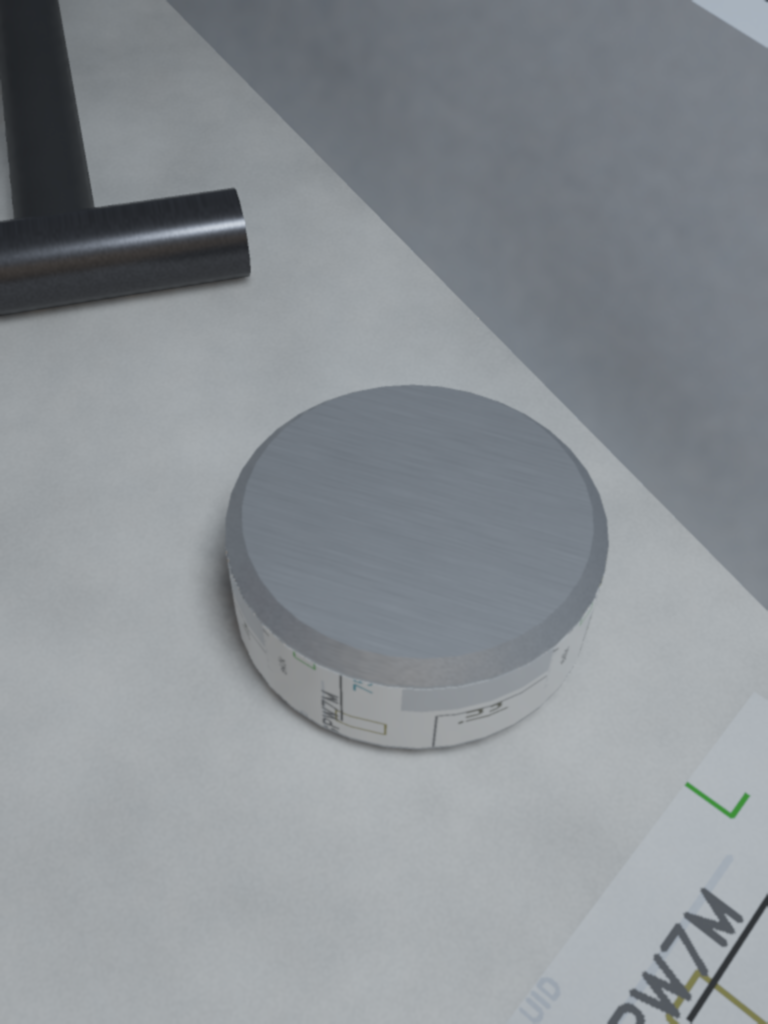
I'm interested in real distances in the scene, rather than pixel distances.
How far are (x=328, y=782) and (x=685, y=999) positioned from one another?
0.082 meters

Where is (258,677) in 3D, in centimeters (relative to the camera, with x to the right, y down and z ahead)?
(-2.9, 3.8, 24.9)

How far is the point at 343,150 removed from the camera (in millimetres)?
364

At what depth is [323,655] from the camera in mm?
216

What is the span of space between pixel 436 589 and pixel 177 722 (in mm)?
68

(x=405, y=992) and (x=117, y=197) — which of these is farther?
(x=117, y=197)

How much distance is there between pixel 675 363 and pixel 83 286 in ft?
0.563

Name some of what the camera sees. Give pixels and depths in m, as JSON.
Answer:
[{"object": "can", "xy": [415, 564], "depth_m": 0.227}]

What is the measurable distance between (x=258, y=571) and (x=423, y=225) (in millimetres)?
156

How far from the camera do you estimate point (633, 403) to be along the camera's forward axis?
27.7 centimetres

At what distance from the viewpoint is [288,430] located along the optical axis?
25.1 centimetres

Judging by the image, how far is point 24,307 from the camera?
318mm

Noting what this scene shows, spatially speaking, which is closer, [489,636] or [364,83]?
[489,636]

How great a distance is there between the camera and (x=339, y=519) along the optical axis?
23.4 centimetres

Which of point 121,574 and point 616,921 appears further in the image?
point 121,574

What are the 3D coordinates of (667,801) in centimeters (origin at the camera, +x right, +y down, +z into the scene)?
(6.1, 6.2, 23.2)

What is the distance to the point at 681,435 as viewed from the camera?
265mm

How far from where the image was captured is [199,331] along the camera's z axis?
0.324m
